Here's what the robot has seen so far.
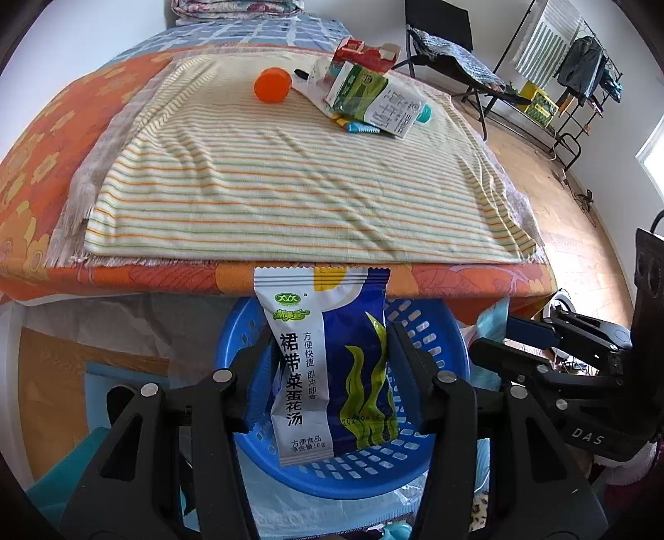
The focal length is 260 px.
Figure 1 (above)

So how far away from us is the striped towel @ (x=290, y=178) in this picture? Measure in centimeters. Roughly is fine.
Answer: 22 cm
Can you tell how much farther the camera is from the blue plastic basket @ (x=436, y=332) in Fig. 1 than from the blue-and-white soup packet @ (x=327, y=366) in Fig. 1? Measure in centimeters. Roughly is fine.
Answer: 17 cm
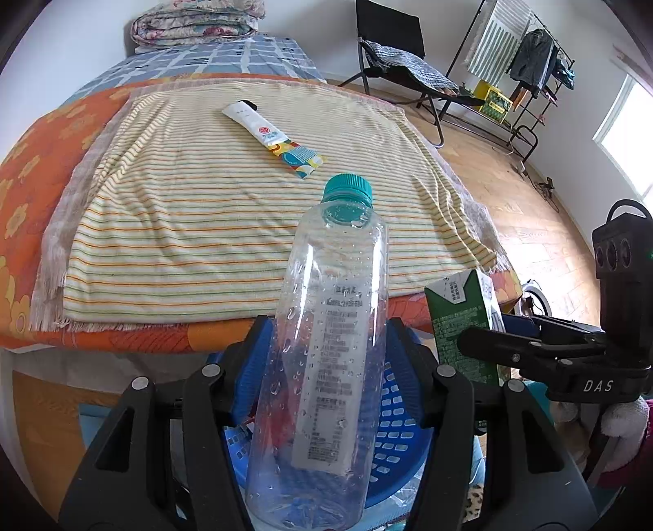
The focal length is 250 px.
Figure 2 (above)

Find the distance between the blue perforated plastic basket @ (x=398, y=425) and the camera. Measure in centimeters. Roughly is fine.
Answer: 27 cm
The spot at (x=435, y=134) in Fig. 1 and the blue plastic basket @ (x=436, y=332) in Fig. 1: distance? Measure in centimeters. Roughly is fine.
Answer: 30 cm
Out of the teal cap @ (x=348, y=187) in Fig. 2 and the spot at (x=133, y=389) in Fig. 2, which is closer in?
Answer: the spot at (x=133, y=389) in Fig. 2
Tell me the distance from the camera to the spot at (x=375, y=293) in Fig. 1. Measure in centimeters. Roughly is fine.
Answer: 12 cm
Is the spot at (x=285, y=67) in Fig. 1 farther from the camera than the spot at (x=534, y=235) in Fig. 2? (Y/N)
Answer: N
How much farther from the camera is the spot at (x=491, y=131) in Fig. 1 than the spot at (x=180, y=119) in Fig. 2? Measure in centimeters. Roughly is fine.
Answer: 108 cm
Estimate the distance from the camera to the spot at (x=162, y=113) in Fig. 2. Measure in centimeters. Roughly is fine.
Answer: 29 cm
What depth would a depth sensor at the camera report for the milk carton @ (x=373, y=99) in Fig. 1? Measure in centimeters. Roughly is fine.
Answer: 25 cm
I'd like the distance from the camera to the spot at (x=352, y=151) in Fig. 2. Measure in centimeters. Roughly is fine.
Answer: 35 cm
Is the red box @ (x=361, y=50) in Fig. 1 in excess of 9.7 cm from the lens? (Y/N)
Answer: Y
